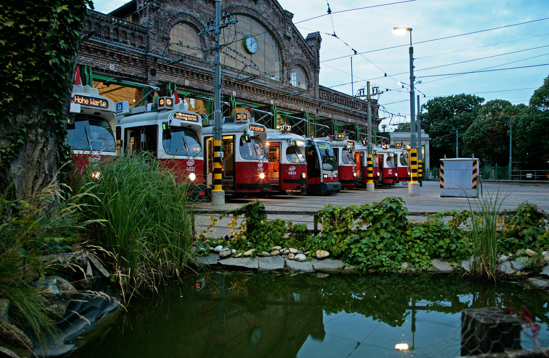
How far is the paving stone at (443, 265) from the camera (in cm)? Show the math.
Edge pixels: (431, 260), (452, 271)
Actual size ≈ 33.8 cm
Size in the image = √((452 - 431)² + (271 - 260)²) = 24 px
Focal length ≈ 370 px
Depth = focal length · actual size / size in the image = 370 · 33.8 / 24 = 521.1 cm
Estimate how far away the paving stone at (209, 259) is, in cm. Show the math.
Edge pixels: (197, 258), (219, 258)
Actual size ≈ 35.0 cm
Size in the image = 219 - 197 = 22 px
Depth = focal length · actual size / size in the image = 370 · 35.0 / 22 = 588.6 cm
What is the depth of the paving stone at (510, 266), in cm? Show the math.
Edge pixels: (499, 271), (523, 260)
Actual size ≈ 34.3 cm
Size in the image = √((523 - 499)² + (271 - 260)²) = 26 px
Depth = focal length · actual size / size in the image = 370 · 34.3 / 26 = 488.1 cm
